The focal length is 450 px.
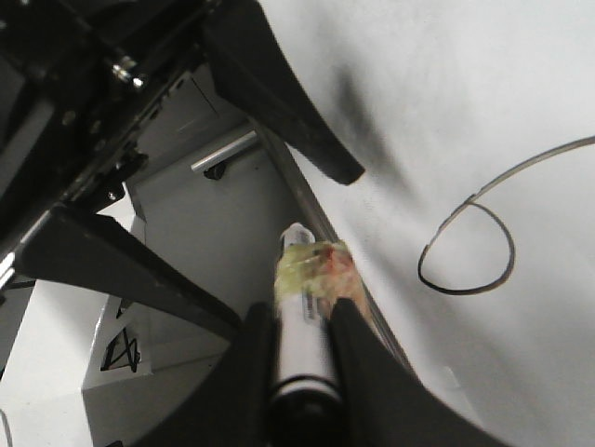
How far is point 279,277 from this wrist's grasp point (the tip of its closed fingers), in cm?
2.2

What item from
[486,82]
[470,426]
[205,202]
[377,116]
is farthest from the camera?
[205,202]

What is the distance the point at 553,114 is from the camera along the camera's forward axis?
0.583ft

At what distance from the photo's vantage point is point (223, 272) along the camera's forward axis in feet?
4.24

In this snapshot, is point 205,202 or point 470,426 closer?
point 470,426

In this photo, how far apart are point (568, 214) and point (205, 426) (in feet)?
0.54

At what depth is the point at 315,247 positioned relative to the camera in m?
0.14

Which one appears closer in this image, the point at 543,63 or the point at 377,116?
the point at 543,63

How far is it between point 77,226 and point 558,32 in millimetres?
187

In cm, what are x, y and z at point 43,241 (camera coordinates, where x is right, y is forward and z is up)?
(-8.5, 15.1, -0.9)

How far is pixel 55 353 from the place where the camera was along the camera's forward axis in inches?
20.07

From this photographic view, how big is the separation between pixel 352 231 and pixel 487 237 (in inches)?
3.73

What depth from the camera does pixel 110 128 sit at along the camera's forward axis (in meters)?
0.15

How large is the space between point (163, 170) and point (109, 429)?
1041mm

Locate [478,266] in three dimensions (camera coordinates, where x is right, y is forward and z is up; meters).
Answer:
(0.083, 0.213, -0.025)

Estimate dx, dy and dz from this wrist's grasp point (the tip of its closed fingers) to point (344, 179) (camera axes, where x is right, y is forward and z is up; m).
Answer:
(0.015, 0.051, 0.045)

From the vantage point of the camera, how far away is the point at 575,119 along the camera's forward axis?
17.1cm

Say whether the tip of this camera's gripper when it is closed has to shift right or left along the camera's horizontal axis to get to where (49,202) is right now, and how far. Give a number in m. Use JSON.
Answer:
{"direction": "left", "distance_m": 0.081}

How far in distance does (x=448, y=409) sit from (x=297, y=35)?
0.29 metres

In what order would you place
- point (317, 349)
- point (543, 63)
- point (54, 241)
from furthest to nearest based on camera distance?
1. point (543, 63)
2. point (54, 241)
3. point (317, 349)

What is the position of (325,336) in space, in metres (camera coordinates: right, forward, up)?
(0.005, 0.099, -0.027)

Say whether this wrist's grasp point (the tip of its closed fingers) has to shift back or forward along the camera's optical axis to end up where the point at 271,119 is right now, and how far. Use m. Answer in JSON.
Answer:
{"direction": "forward", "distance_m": 0.055}

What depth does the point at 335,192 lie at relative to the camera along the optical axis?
0.30 meters

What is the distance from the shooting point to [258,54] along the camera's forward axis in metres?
0.16

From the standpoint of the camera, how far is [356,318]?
0.10 meters

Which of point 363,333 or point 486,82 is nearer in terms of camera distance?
point 363,333

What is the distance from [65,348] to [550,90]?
525mm
